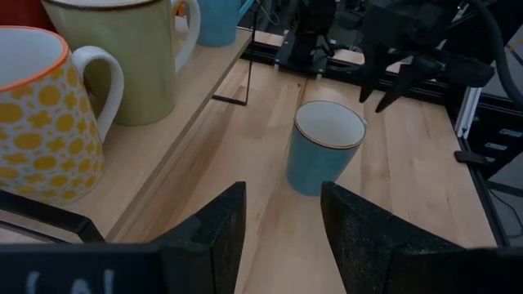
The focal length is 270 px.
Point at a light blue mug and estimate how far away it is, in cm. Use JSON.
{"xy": [329, 129], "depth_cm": 34.5}
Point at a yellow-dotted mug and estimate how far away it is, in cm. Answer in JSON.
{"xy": [53, 134], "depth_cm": 15.8}
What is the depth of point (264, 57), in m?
0.67
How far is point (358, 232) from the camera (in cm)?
7.4
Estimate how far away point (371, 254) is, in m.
0.07
